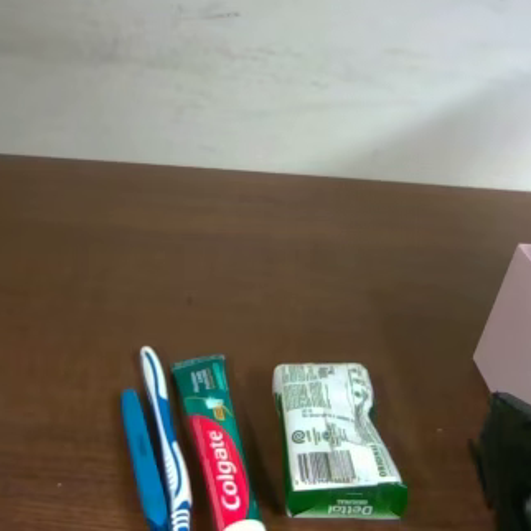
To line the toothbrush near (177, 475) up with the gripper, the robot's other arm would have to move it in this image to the right.
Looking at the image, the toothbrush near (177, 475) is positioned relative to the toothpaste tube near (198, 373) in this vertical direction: down.
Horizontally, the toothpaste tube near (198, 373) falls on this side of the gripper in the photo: left
